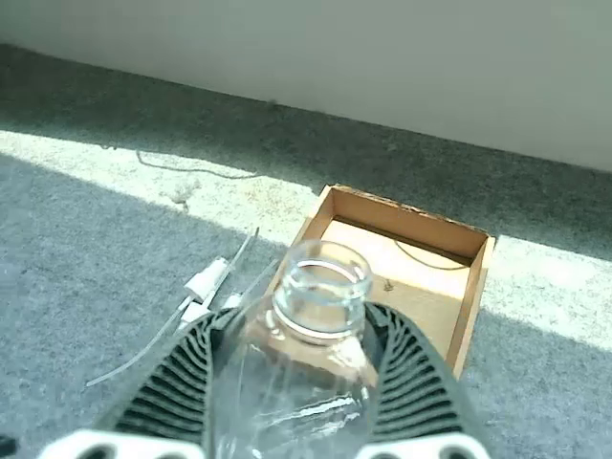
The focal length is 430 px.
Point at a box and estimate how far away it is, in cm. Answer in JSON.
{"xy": [402, 259], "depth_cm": 39.3}
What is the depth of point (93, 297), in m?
0.39
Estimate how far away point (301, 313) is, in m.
0.11
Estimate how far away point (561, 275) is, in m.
0.38
